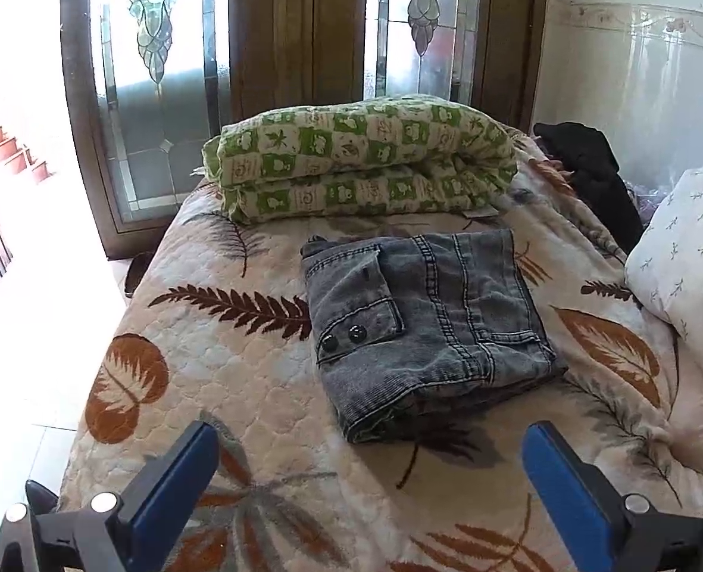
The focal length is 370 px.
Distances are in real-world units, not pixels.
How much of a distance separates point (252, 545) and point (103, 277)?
1330 millimetres

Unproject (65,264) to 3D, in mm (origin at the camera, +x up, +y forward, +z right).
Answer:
(125, 1249, -1265)

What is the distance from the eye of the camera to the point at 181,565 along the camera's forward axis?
17.2cm

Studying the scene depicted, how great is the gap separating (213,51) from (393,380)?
1.139 meters

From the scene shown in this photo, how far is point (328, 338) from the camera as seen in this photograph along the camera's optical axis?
29.4 centimetres

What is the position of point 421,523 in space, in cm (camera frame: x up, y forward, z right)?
(-16.3, 21.1, 4.7)

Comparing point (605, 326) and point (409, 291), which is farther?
point (605, 326)

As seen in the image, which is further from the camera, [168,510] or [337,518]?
[337,518]

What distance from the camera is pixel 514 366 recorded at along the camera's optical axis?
27.7cm

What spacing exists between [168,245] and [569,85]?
4.112ft

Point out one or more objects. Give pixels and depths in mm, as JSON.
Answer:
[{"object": "pants", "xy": [428, 325], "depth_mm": 300}, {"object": "leaf-patterned quilt", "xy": [268, 385], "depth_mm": 298}, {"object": "green quilt", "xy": [363, 161], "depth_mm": 481}, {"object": "leaf-print bedspread", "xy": [280, 504], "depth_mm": 216}]

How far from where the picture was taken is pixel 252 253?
45.0 centimetres

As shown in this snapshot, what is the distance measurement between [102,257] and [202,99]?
0.787m

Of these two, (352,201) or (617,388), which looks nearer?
(617,388)

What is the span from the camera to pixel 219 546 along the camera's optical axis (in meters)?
0.188

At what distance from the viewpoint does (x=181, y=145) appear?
3.554 ft

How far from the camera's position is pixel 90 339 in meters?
0.914

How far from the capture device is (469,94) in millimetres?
1049
